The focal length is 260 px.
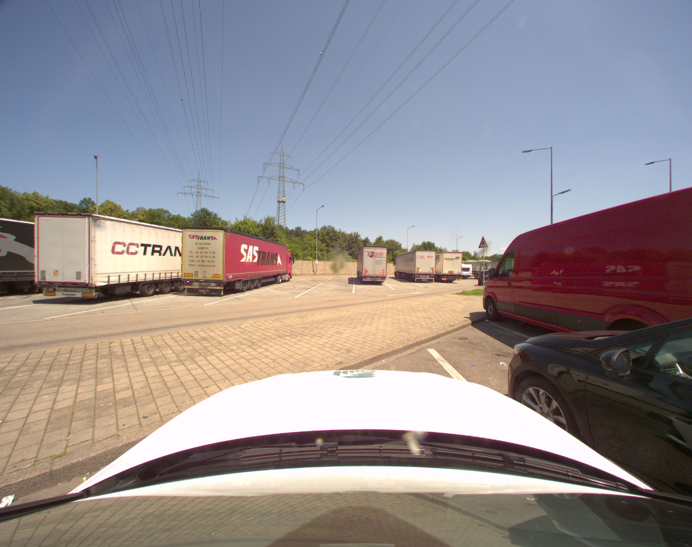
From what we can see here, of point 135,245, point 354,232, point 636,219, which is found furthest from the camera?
point 354,232

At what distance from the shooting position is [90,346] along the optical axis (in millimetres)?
4726

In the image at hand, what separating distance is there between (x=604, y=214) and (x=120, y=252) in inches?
697

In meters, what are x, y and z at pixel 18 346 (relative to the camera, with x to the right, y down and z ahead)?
(-6.75, 1.50, 5.26)

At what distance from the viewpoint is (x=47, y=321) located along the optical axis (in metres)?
8.46

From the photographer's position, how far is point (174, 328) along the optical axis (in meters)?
6.89

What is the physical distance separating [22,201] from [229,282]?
10390cm

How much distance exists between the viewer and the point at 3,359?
161 inches

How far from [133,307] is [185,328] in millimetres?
6909

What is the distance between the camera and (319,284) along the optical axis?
2588cm

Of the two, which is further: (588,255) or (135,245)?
(135,245)

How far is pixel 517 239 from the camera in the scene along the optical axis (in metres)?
6.79

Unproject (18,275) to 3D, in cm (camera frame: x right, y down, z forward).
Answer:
(-1758, 20, 1371)

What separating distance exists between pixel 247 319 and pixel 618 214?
8904 millimetres

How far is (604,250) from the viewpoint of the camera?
4151mm

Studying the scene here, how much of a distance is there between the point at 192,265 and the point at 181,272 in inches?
121

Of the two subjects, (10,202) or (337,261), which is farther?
(10,202)

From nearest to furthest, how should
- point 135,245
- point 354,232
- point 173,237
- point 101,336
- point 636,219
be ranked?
point 636,219, point 101,336, point 135,245, point 173,237, point 354,232

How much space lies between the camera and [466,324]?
726cm

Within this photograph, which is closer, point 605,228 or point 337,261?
point 605,228

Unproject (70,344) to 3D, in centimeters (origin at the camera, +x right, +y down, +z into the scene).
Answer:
(-591, 150, 545)

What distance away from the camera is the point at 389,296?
50.7ft

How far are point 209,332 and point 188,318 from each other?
3.50 metres
